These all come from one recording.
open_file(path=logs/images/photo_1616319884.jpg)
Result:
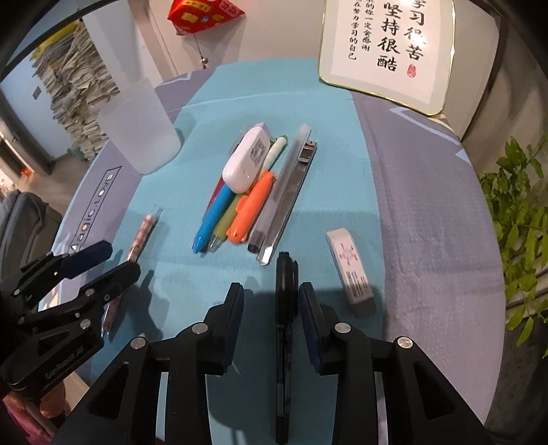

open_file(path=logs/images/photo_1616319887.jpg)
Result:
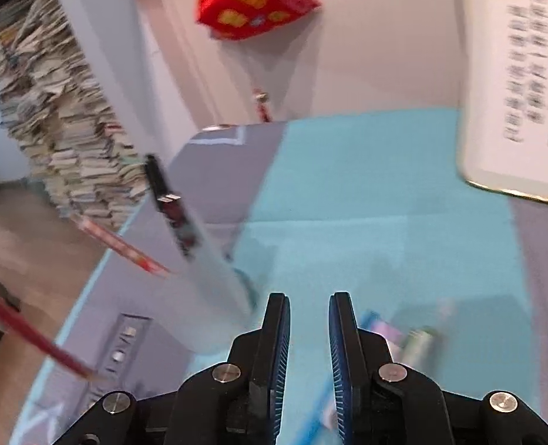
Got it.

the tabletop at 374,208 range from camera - 31.7 cm
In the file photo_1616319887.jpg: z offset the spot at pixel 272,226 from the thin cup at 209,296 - 11.2 cm
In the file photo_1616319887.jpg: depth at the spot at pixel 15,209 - 203.7 cm
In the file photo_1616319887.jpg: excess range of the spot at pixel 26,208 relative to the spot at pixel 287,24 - 137.7 cm
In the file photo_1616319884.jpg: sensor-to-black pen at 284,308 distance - 12.3 cm
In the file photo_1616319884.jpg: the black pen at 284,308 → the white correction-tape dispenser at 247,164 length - 10.7 cm
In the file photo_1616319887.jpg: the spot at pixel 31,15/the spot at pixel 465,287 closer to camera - the spot at pixel 465,287
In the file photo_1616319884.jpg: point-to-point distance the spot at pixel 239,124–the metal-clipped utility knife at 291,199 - 13.1 cm
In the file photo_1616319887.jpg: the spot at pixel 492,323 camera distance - 20.6 cm
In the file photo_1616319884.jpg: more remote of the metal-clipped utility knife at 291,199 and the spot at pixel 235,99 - the spot at pixel 235,99
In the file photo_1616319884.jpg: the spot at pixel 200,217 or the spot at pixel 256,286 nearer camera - the spot at pixel 256,286
